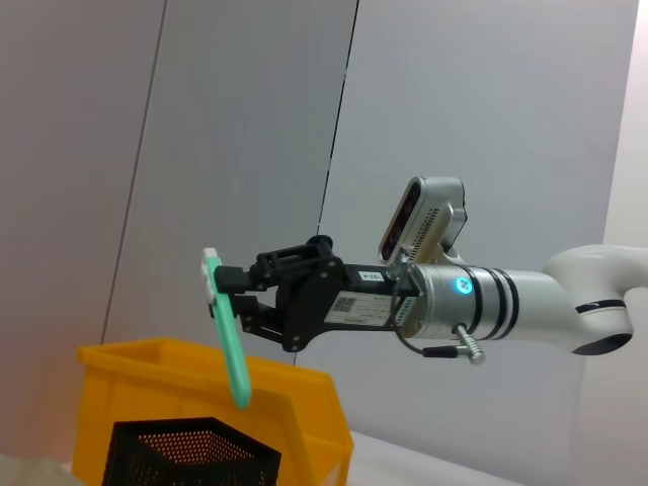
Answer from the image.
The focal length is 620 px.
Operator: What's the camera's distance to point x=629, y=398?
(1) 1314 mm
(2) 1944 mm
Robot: (2) 1944 mm
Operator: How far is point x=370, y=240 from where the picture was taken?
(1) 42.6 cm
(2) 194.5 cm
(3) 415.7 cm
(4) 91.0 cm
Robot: (4) 91.0 cm
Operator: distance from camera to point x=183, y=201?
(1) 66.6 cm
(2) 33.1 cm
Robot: (1) 66.6 cm
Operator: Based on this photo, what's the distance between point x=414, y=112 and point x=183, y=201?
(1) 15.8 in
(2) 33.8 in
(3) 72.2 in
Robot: (1) 15.8 in
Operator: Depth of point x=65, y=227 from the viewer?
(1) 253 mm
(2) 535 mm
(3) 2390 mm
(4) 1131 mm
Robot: (2) 535 mm
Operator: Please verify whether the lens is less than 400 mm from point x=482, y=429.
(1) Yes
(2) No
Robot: (2) No
